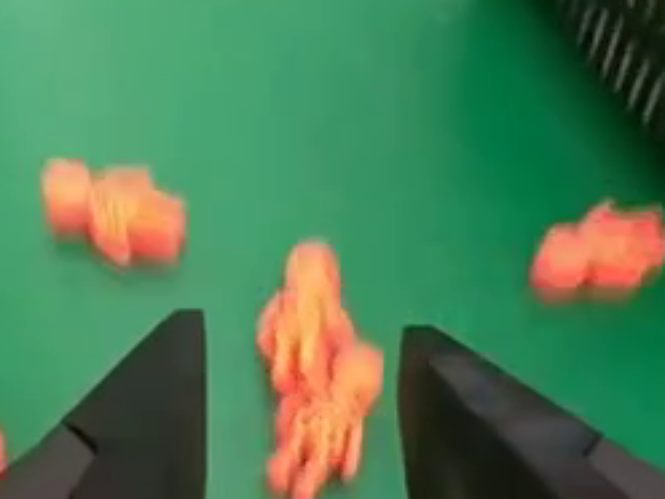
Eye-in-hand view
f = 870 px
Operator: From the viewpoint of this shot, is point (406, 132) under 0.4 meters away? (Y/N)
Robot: Y.
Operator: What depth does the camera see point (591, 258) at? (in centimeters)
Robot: 23.0
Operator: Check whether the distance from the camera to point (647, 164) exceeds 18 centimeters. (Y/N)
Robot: Y.
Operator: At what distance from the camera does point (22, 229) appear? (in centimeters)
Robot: 21.9
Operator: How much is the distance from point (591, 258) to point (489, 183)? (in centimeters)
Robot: 3.5
